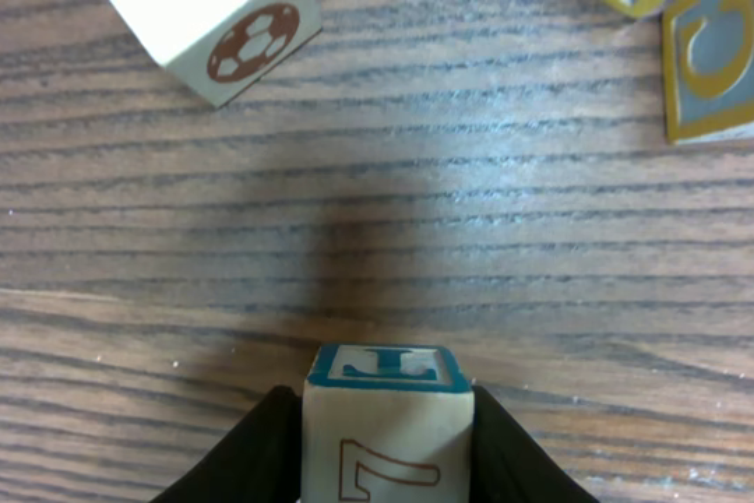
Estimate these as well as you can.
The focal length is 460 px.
From the gripper's perspective, how far above or below its aim is the small pale cube near (388, 398)? Use a full sentence.
To bring the jaws onto the small pale cube near (388, 398) vertically in the wrist view, the gripper should travel 0.017 m up.
How far does the small pale cube near (388, 398) sit to either side of the jaws? Use a full sentence.
The TCP must translate sideways to align with the small pale cube near (388, 398), by 0.005 m to the right.
What depth does the camera see the small pale cube near (388, 398) at? Use a full sentence.
Seen from the camera, the small pale cube near (388, 398) lies at a depth of 0.076 m.
